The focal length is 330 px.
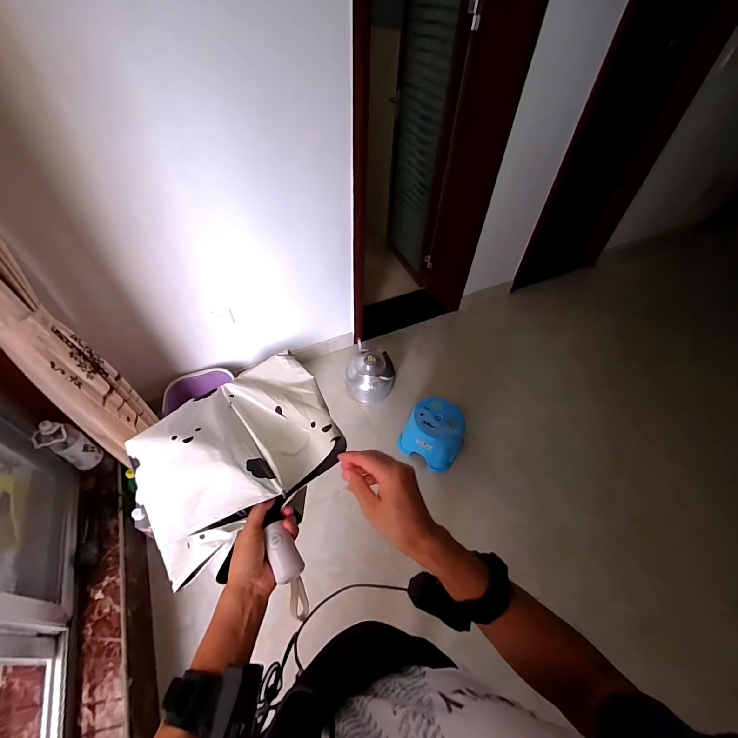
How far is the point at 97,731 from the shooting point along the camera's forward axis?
827mm

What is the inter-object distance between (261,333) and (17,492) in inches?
41.94

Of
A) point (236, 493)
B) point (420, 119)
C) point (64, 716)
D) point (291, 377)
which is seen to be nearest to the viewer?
point (236, 493)

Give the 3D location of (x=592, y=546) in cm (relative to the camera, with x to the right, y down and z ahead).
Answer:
(103.2, 81.9, 152.4)

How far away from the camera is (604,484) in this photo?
58.41 inches

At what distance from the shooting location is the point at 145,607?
1.065 meters

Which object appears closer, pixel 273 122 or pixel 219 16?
pixel 219 16

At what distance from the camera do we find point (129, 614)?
1002 mm

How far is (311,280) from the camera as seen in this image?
1.611 meters

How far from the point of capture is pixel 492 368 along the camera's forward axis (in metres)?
2.025

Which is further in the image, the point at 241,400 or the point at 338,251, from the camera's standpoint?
the point at 338,251

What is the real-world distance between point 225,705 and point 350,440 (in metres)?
1.345

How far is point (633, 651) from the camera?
1181 mm

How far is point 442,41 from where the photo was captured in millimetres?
1892

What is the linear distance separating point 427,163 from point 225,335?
6.149 feet

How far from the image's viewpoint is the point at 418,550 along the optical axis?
0.307 meters

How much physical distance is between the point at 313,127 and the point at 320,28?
10.42 inches

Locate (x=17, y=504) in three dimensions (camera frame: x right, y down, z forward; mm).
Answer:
(-1243, 480, 1165)

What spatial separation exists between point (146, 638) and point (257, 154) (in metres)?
1.734

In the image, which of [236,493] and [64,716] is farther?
[64,716]

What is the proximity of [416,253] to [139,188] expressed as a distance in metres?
1.802

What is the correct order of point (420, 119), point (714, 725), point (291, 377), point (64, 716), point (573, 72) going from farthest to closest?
point (420, 119) > point (573, 72) > point (714, 725) > point (64, 716) > point (291, 377)

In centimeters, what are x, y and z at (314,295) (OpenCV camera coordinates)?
(-27.6, -37.0, 166.3)
